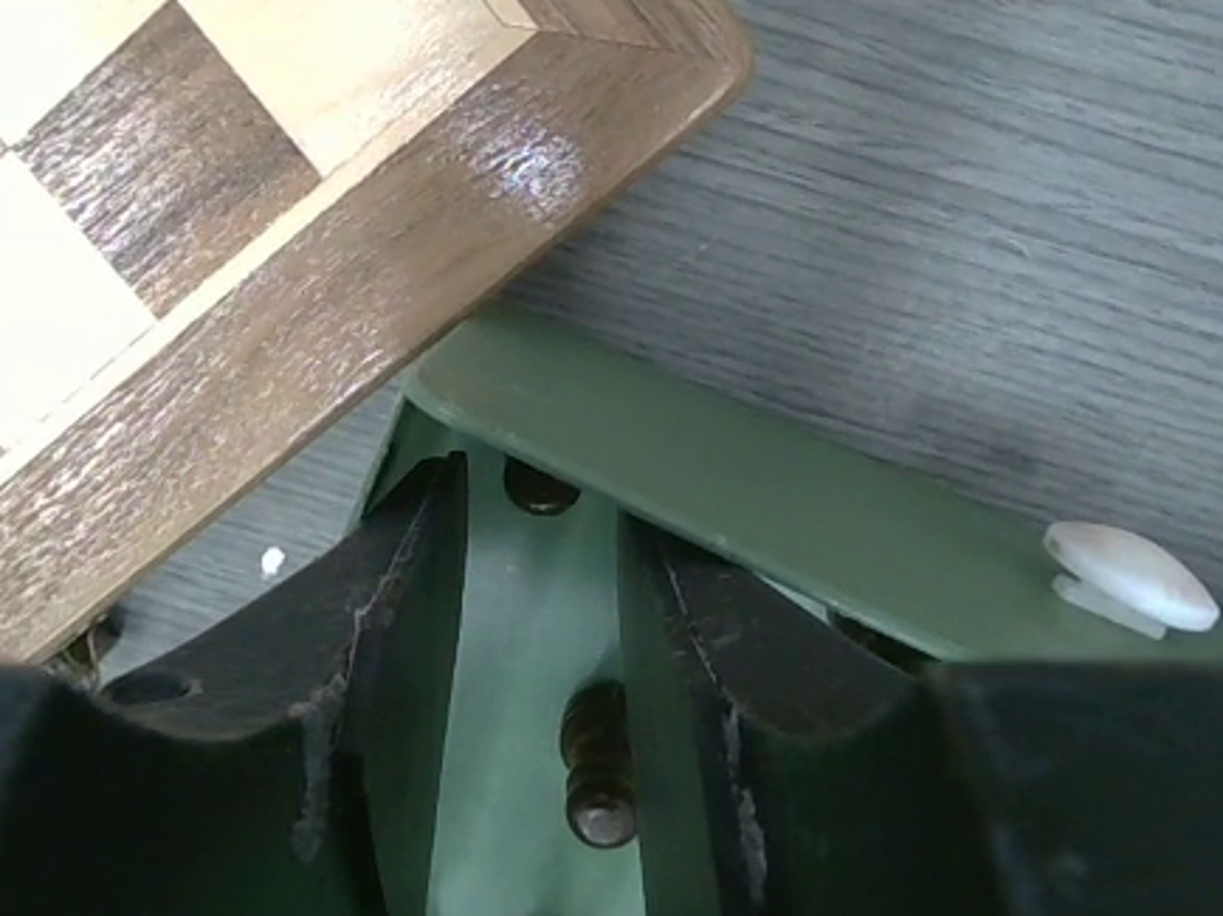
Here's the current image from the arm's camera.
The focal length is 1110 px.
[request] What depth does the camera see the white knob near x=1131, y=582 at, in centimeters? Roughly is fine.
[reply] 14 cm.
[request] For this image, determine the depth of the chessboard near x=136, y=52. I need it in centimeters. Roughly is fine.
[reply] 14 cm.
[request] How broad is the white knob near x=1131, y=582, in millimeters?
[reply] 11 mm.
